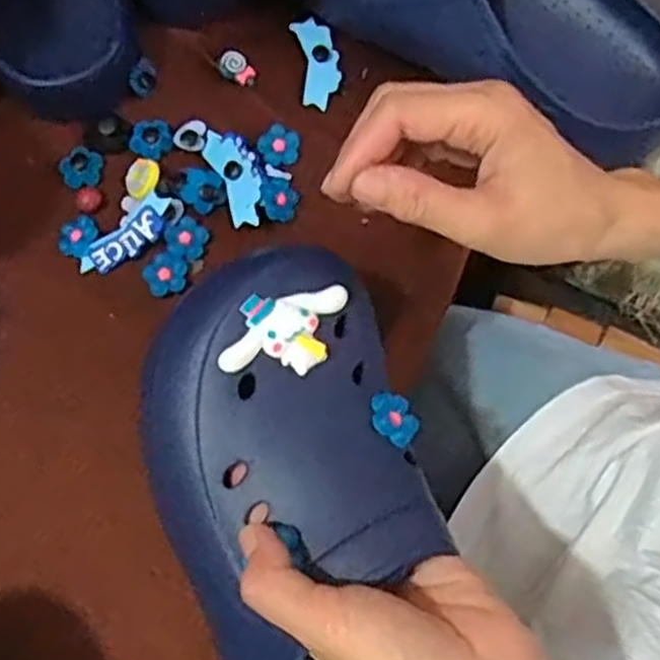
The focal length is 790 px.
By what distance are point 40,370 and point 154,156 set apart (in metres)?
0.141

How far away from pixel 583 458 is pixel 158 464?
0.856 feet

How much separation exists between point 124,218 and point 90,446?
130 millimetres

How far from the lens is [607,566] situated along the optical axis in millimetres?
442

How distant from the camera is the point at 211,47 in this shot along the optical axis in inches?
19.52

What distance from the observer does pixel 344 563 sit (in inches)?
12.32

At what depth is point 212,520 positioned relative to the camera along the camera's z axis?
33.8 cm

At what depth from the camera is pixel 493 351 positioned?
54.4cm

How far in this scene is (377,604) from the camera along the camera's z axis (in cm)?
28.0

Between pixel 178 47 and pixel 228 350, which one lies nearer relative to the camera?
pixel 228 350

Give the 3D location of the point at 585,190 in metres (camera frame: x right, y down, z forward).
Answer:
(0.106, -0.058, 0.329)

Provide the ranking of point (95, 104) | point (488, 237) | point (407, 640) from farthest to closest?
point (95, 104), point (488, 237), point (407, 640)

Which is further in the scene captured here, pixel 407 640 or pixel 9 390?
pixel 9 390

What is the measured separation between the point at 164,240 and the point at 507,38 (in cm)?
21.8

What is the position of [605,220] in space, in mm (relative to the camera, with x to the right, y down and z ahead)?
(115, -46, 331)

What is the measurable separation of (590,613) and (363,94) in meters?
0.322

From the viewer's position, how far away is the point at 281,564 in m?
0.295

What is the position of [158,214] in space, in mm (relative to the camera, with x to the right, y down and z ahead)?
(-98, -66, 445)

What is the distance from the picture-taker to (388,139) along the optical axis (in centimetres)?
31.9

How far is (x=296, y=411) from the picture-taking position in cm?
33.8

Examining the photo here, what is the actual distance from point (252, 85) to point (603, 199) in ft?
0.798

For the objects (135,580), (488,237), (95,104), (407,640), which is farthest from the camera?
(95,104)

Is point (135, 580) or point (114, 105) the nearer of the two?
point (135, 580)
